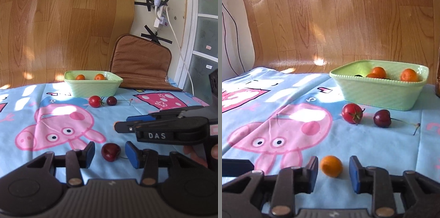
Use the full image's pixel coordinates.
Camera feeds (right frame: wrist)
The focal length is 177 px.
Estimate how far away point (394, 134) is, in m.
0.219
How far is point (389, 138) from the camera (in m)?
0.214
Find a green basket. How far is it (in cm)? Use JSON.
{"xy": [379, 98], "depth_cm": 27.9}
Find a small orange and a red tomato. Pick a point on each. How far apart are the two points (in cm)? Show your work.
Small orange: pixel (331, 166), depth ≈ 15.9 cm
Red tomato: pixel (352, 113), depth ≈ 24.1 cm
Offset in the image plane ≈ 5.8 cm
Depth offset = 24.1 − 15.9 = 8.2 cm
Straight-line distance = √(offset in the image plane² + depth offset²) = √(5.8² + 8.2²) = 10.0 cm
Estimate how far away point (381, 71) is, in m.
0.377
